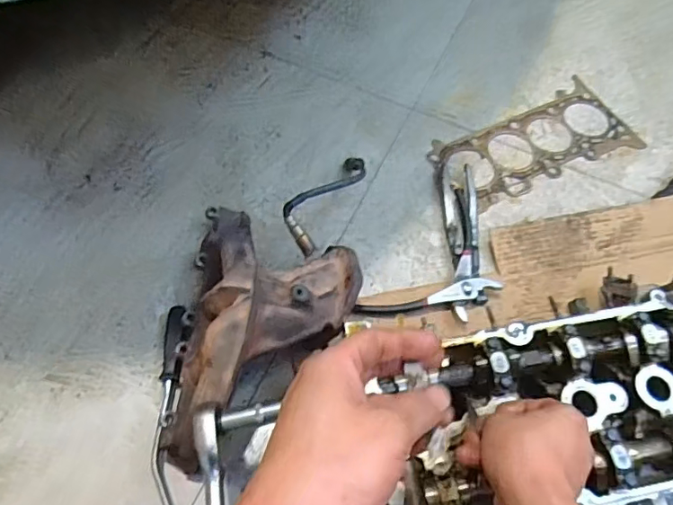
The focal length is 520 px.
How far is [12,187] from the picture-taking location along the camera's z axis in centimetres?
72.2

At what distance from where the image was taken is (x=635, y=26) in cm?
95.7

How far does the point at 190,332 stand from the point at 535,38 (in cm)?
77.8

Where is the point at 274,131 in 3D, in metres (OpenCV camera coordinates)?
(-0.095, -0.185, 0.798)

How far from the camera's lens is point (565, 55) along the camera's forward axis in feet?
2.995

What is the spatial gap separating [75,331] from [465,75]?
2.319 feet

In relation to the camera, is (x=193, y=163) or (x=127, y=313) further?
(x=193, y=163)

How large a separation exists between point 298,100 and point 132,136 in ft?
0.850

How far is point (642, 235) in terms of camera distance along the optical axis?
0.708 meters

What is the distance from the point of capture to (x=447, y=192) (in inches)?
28.87

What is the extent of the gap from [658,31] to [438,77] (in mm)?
443

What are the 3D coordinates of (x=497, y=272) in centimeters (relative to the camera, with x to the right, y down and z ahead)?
(21.2, 2.7, 68.6)

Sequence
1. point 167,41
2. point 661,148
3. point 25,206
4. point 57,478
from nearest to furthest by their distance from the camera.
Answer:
1. point 57,478
2. point 25,206
3. point 661,148
4. point 167,41

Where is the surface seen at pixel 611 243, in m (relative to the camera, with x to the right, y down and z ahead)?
(0.371, -0.013, 0.703)

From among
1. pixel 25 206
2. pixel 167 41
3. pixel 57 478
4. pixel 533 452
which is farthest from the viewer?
pixel 167 41

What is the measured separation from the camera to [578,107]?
84.6 cm

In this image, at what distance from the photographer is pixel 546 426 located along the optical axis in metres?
0.355

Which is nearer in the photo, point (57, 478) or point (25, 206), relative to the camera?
point (57, 478)

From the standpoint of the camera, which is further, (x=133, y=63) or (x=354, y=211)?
(x=133, y=63)

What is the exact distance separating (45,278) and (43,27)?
44.7 centimetres

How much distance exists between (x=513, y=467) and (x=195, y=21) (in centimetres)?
90.0

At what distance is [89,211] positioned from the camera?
2.330 ft

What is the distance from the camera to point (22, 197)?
715 millimetres
